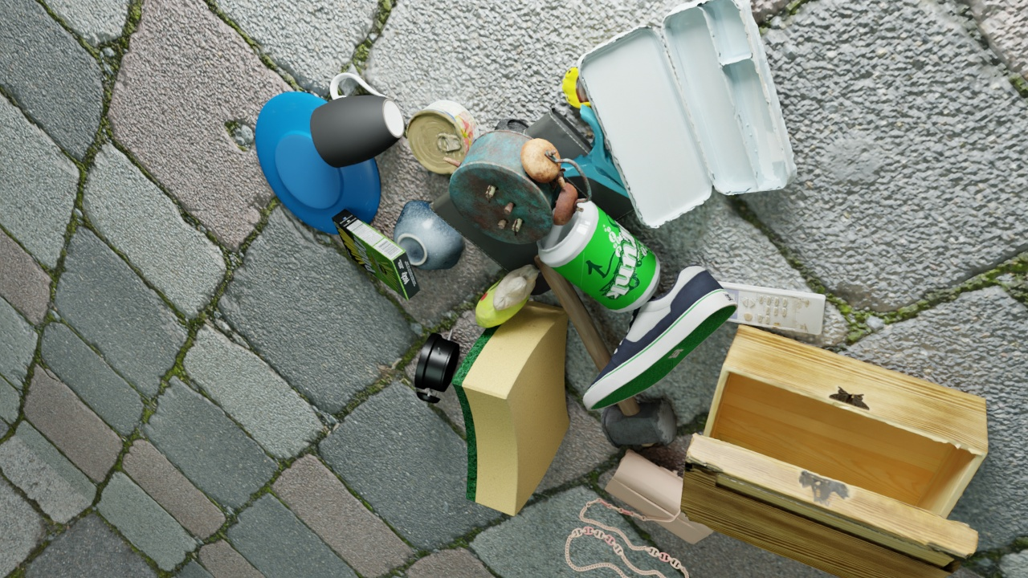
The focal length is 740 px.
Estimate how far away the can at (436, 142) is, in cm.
92.7
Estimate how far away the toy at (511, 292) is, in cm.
92.8
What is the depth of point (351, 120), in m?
0.91
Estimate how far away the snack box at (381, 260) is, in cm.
105.8
